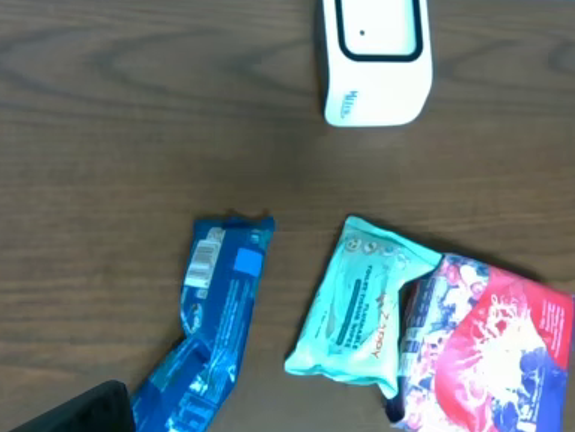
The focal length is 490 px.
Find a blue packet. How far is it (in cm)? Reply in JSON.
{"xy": [185, 389], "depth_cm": 30.8}
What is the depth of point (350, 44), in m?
0.380
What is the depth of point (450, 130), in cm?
46.1
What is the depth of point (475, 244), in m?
0.428
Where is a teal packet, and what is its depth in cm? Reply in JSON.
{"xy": [348, 352], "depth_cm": 34.0}
